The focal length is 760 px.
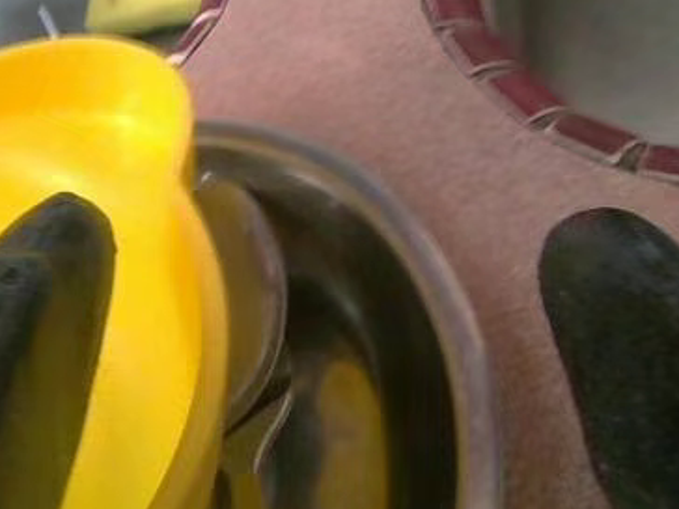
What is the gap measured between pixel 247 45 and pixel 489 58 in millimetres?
73

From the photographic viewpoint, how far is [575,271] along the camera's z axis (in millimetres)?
96

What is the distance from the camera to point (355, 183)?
0.16 metres

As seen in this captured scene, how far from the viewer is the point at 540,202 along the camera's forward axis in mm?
168

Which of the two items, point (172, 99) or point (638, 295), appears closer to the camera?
point (638, 295)

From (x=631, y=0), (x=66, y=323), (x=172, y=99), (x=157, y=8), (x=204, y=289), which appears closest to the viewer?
(x=66, y=323)

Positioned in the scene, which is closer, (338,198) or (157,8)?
(338,198)

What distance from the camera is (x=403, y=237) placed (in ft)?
0.47

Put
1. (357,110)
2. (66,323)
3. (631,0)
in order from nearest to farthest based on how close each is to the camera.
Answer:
(66,323) < (357,110) < (631,0)

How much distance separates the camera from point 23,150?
0.13 meters

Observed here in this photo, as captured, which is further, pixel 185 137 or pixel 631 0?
pixel 631 0

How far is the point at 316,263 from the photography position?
6.04 inches

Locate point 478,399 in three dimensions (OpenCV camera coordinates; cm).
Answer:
(2.2, 2.3, 12.5)

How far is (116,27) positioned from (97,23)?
0.052 feet

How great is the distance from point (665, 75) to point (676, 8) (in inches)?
1.82

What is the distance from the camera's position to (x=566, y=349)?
0.10m

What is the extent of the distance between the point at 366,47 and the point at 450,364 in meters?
0.11

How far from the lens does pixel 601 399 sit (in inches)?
3.53

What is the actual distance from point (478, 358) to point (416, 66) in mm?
99

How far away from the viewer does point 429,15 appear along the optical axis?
211mm

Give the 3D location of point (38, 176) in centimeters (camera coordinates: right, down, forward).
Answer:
(-5.5, -1.4, 13.1)

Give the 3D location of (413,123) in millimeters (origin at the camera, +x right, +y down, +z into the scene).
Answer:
(18, -33, 190)

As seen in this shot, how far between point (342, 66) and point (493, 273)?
0.08m
